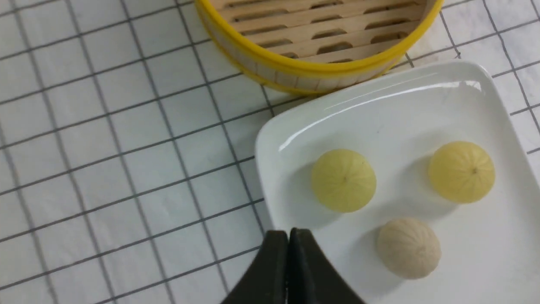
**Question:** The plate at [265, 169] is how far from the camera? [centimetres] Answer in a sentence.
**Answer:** As far as I can tell, the plate at [265, 169] is 36.5 cm from the camera.

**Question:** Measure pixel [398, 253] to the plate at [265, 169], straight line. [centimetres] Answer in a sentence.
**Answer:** A string stretched from pixel [398, 253] to the plate at [265, 169] would measure 13.9 cm.

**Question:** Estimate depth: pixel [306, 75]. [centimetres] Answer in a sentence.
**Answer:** In camera coordinates, pixel [306, 75] has a depth of 32.8 cm.

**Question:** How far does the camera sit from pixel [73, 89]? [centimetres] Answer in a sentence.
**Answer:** In camera coordinates, pixel [73, 89] has a depth of 38.3 cm.

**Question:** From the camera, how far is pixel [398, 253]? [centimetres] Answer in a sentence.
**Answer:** Seen from the camera, pixel [398, 253] lies at a depth of 33.6 cm.

